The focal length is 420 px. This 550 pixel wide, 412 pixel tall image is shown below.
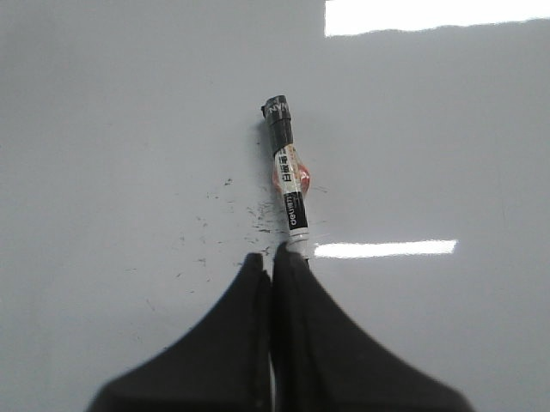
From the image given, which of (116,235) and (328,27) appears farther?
(328,27)

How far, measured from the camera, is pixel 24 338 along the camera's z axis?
0.32 metres

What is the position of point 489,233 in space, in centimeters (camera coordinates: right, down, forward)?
(16.7, 3.6, 33.2)

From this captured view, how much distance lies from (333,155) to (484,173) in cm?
12.1

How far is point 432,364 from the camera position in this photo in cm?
31.2

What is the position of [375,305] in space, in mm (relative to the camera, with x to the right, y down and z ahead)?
(76, 91, 323)

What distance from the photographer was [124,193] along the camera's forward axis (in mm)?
350

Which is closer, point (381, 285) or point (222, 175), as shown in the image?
point (381, 285)

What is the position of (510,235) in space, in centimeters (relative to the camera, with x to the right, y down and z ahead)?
(18.3, 3.8, 33.1)

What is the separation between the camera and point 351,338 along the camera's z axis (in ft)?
0.25

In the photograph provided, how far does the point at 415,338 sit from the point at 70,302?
26.5 centimetres

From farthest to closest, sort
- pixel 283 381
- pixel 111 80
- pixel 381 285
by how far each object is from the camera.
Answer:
pixel 111 80, pixel 381 285, pixel 283 381

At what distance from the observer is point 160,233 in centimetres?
34.1

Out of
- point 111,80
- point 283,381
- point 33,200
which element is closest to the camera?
point 283,381

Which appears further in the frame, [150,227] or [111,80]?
[111,80]

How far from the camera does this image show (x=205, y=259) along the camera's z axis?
0.34 meters

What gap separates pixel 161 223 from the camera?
343 millimetres

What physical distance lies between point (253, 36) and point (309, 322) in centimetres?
34.0

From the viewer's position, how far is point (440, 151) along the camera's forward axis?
0.35 m

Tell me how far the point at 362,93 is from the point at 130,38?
214 mm

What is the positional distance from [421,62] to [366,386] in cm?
35.5

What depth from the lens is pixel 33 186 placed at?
0.35 meters

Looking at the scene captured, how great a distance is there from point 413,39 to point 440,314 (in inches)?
9.10
